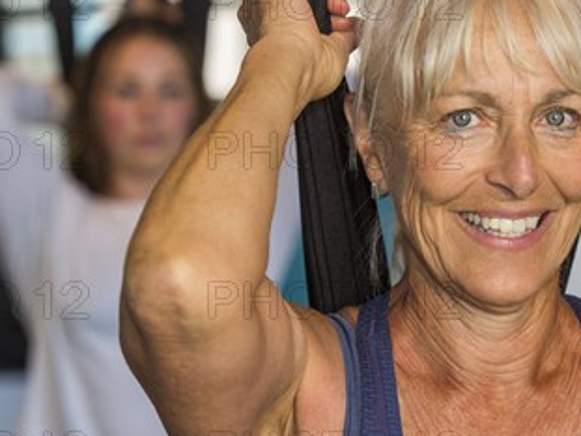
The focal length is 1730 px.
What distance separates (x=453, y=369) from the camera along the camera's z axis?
1662mm

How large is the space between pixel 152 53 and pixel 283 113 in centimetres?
163

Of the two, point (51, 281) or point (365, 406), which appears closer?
point (365, 406)

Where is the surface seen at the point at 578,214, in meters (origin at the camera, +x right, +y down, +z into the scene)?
(0.27, 0.00, 1.60)

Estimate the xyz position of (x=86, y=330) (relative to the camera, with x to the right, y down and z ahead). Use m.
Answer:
(-0.34, 0.19, 2.89)

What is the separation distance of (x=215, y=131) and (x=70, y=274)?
58.4 inches

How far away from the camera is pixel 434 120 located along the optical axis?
157 centimetres

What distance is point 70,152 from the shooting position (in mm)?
3143

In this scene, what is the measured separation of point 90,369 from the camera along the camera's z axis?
291 cm

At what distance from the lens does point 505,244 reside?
1.57 m

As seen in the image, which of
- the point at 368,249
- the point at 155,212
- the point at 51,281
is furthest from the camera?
the point at 51,281

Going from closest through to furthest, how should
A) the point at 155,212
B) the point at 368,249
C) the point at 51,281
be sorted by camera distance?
the point at 155,212 → the point at 368,249 → the point at 51,281

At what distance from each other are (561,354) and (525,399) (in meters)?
0.06

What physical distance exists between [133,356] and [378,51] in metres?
0.39

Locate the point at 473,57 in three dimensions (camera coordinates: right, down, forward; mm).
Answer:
(165, -145, 1550)

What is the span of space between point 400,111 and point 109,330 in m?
1.37

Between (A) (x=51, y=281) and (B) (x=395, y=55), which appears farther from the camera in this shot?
(A) (x=51, y=281)

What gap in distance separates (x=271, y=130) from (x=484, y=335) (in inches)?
12.7

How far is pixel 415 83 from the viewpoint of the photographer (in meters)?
1.58

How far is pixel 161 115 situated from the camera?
3.09 metres

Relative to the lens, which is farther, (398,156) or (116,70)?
(116,70)

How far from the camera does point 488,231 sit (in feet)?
5.15

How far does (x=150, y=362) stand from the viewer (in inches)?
56.2
